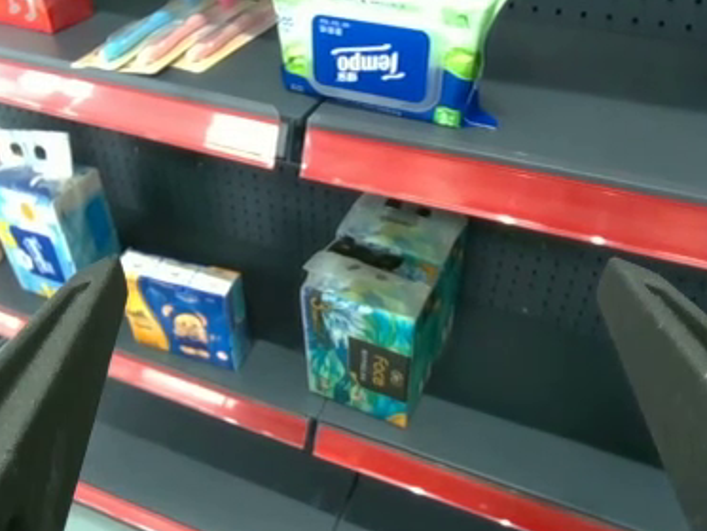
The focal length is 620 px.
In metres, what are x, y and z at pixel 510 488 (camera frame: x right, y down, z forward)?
(0.167, 0.243, 0.665)

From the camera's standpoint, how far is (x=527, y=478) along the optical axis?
2.217 feet

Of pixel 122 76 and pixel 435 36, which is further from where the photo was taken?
pixel 122 76

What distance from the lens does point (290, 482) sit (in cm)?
98.0

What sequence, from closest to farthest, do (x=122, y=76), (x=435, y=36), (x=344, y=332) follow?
1. (x=435, y=36)
2. (x=122, y=76)
3. (x=344, y=332)

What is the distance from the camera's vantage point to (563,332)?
2.729 ft

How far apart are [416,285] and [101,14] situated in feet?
1.40

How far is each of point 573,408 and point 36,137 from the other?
0.72m

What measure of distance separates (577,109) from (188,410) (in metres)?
0.82

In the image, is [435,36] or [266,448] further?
[266,448]

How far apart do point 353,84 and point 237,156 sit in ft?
0.35

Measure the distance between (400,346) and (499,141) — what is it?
9.64 inches

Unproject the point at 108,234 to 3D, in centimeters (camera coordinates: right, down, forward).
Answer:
(-32.9, -4.0, 80.1)

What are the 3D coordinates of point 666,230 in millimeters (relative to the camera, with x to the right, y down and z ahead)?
(205, -22, 424)

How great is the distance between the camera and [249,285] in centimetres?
86.6

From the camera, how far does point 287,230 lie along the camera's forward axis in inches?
35.25

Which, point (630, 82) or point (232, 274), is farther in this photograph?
point (232, 274)

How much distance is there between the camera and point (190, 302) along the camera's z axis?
69.8 cm

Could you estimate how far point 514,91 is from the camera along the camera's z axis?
53.1 cm

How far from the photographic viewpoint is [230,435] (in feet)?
3.39

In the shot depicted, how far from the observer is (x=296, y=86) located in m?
0.51

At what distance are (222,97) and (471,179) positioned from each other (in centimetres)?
20.8

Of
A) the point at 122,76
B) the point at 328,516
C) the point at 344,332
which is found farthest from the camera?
the point at 328,516
